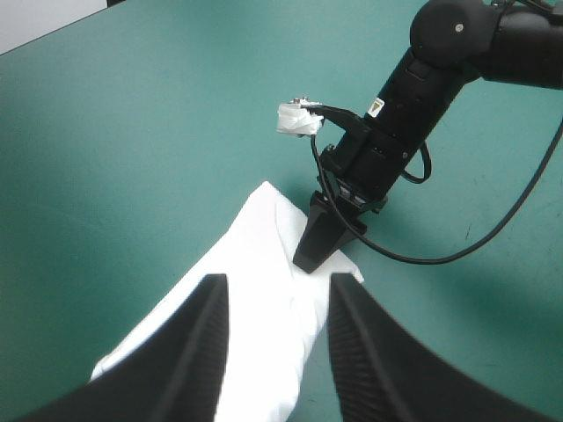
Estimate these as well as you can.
Now find how far the surface at 149,243 is from the shirt @ 238,291.
108 mm.
how far apart the surface at 321,134 and the surface at 403,289
200 mm.
How much distance separates the camera from the shirt @ 238,291?
435 mm.
What is the distance between the surface at 90,260 and the surface at 212,149, measured point to point?
178 mm.
Tell me how far it is between the surface at 207,18 and the surface at 429,364.
602 mm.
If you measured from the camera, would the surface at 321,134 or the surface at 90,260 be closer?
The surface at 90,260.
